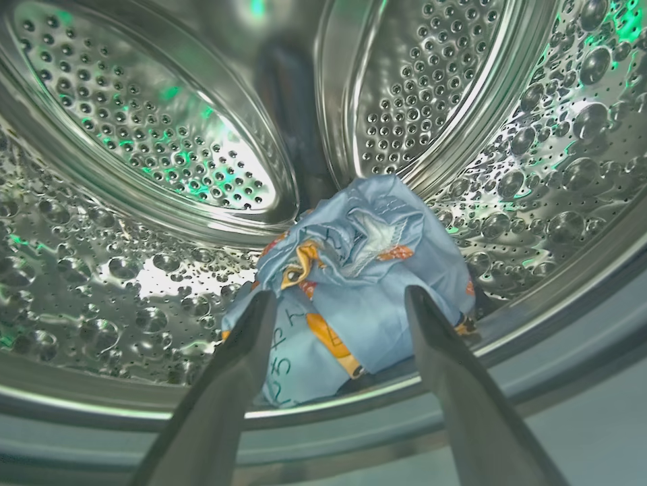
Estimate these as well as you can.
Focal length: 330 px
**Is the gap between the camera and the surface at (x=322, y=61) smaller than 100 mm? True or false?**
false

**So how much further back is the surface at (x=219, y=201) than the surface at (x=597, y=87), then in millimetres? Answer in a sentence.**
That's about 169 mm.

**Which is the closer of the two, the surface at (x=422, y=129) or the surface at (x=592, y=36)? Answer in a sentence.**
That's the surface at (x=592, y=36).

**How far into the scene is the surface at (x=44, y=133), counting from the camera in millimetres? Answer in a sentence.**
The camera is 316 mm from the surface at (x=44, y=133).

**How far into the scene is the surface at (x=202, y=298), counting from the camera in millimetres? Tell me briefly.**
About 323 mm.

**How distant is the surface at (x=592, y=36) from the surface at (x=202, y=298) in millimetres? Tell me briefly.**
Just about 381 mm.

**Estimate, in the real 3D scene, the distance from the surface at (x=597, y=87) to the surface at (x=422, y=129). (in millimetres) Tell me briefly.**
Around 157 mm, point to point.

